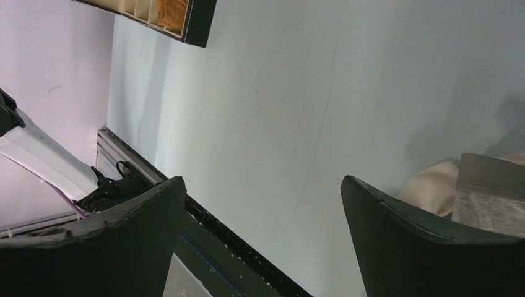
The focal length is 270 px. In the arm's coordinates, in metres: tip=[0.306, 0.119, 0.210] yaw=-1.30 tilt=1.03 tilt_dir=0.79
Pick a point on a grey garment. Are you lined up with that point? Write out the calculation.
Grey garment: at (489, 204)
Where the gripper would land if lowered straight down: (373, 158)
Offset right in the image: about 0.101 m
Offset up in the image: about -0.024 m
Image right, in the arm's axes = (cos(yaw), sin(yaw)) = (cos(-1.30), sin(-1.30)) = (0.267, -0.964)
Image up, in the arm's axes = (-sin(yaw), cos(yaw)) = (0.964, 0.267)
Move = offset right * image right + offset up * image up = 0.101 * (0.267, -0.964) + (-0.024) * (0.964, 0.267) = (0.004, -0.104) m
Target = tip + move = (0.306, 0.119) + (0.004, -0.104) = (0.310, 0.015) m
Length of the move = sqrt(0.004^2 + (-0.104)^2) = 0.104 m
Lined up (within 0.02 m)? 0.104 >= 0.02, so no
